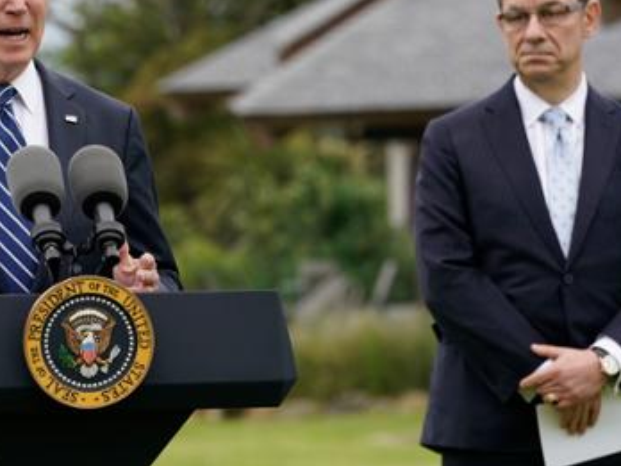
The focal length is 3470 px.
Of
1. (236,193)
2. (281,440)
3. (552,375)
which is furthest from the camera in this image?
(236,193)

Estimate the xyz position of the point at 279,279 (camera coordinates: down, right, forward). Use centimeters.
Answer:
(65, -44, 4841)

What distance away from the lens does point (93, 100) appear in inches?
309

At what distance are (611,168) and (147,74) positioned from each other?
6630cm

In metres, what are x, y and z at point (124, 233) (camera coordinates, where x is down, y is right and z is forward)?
(0.00, -0.37, 6.87)

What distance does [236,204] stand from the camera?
62.0m

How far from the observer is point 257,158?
67607 mm

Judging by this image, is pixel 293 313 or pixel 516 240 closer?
pixel 516 240

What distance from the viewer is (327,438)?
37.0m

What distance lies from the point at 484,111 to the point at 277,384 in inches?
90.2

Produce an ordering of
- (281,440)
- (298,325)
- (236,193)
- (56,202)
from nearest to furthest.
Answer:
(56,202)
(281,440)
(298,325)
(236,193)

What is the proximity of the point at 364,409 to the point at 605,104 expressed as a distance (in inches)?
1334

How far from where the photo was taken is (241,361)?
22.2ft

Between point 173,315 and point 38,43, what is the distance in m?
1.19

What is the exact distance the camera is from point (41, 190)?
22.3ft

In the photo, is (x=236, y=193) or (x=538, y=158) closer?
(x=538, y=158)

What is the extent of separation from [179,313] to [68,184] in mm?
701

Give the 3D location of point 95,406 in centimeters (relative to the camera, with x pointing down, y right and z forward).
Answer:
(33, -41, 658)

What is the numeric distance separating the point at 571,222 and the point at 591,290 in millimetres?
213

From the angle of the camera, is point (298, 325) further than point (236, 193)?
No

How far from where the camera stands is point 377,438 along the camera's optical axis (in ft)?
119

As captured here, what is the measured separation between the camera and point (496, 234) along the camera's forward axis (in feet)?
28.8

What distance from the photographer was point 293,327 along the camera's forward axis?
1741 inches
